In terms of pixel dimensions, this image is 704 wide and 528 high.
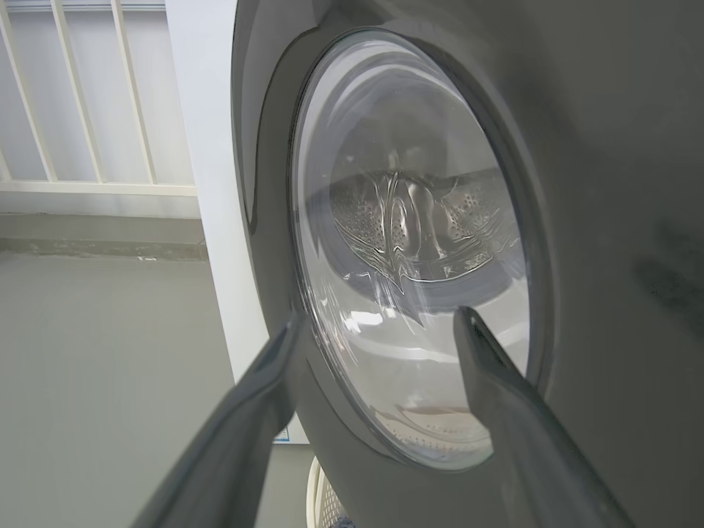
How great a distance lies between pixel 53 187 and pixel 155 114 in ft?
1.496

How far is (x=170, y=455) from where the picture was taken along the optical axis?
2.064ft

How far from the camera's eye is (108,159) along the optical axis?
4.100 ft

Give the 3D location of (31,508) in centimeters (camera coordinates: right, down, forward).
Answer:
(-47.7, 36.4, 55.9)

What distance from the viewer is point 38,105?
3.789 feet

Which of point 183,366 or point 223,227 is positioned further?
point 183,366

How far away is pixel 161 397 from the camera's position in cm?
75.4

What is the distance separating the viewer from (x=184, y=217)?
1399 mm

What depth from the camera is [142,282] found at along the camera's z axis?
3.785 ft

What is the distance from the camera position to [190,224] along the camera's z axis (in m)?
1.374

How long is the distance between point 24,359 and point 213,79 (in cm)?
84.5

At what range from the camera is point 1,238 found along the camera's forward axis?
128.5 centimetres

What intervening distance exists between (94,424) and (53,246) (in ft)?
2.803

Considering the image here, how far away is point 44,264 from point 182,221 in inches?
17.53

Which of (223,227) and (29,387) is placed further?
(29,387)

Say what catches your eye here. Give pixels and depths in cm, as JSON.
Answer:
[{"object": "white railing", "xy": [78, 101], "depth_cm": 112.0}]

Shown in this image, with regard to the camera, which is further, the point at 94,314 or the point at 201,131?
the point at 94,314

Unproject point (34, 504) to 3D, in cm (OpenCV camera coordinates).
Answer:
(-47.5, 36.1, 56.4)
